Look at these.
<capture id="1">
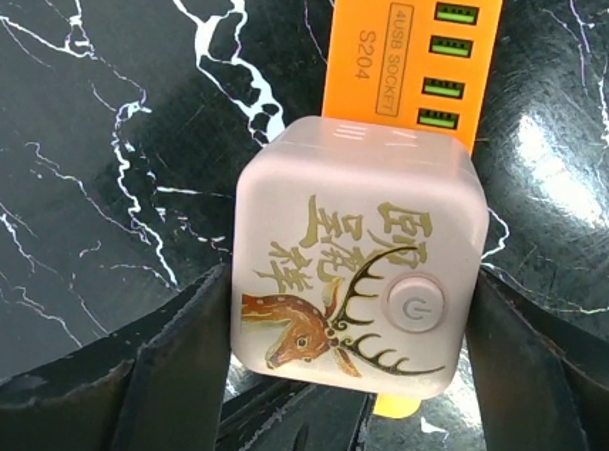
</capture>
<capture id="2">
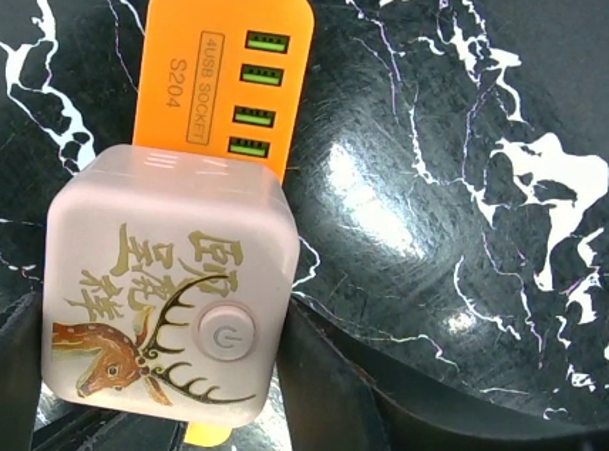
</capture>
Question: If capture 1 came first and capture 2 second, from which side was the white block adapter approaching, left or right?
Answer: Right

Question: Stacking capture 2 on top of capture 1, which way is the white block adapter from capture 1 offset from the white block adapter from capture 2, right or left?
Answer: Right

